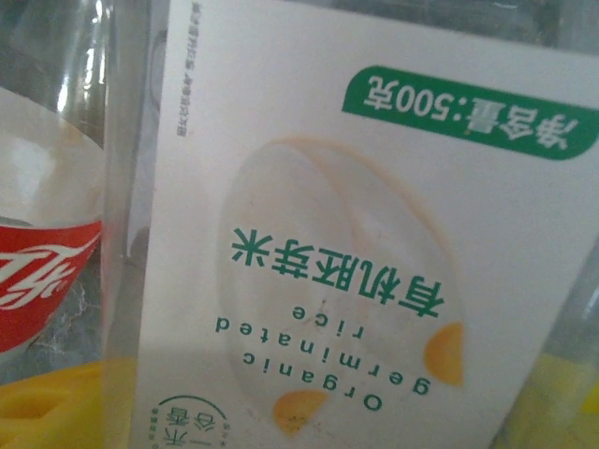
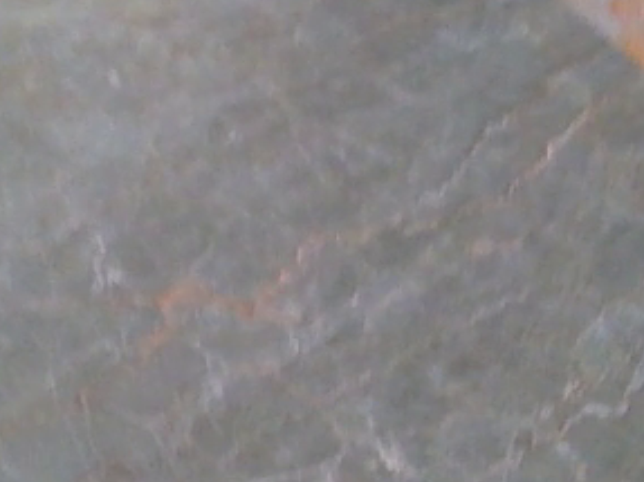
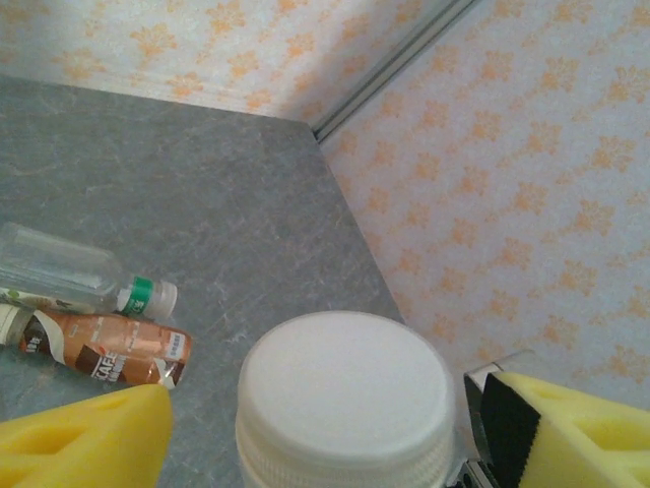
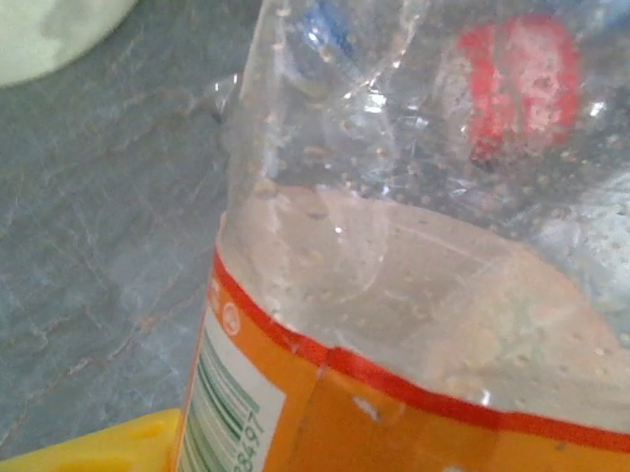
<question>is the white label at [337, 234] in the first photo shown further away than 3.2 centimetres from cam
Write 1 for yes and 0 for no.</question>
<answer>1</answer>
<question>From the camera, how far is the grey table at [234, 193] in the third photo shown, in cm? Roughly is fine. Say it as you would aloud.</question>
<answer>Sixty-one centimetres.</answer>
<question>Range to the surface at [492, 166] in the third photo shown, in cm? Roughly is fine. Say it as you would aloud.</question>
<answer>Sixty-seven centimetres.</answer>
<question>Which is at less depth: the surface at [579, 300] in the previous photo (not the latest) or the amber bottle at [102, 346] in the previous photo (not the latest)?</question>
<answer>The amber bottle at [102, 346] in the previous photo (not the latest).</answer>
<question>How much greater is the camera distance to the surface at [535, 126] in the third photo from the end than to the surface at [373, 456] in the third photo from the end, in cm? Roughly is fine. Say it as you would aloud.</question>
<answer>Ten centimetres.</answer>
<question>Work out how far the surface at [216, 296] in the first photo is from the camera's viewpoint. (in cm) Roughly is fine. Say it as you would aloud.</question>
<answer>Six centimetres.</answer>
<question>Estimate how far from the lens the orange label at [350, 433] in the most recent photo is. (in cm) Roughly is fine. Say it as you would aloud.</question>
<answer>Four centimetres.</answer>
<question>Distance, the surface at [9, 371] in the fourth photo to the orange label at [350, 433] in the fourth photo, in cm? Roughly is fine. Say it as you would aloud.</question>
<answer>Twenty-nine centimetres.</answer>
